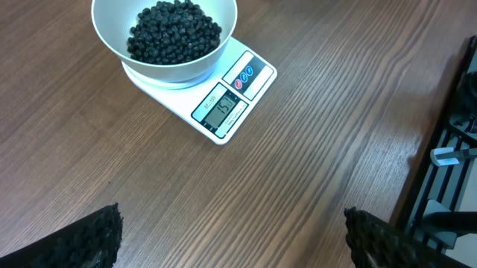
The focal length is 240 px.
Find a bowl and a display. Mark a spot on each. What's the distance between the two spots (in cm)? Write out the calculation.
Bowl: pixel (115, 13), depth: about 30.5 cm
Display: pixel (226, 104), depth: about 34.3 cm
Offset across the image: about 17.9 cm
Depth offset = 34.3 - 30.5 = 3.8 cm
Total distance = sqrt(offset across the image^2 + depth offset^2) = sqrt(17.9^2 + 3.8^2) = 18.3 cm
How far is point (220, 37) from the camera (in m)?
0.33
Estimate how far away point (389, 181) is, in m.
0.36
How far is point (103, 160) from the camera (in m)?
0.32
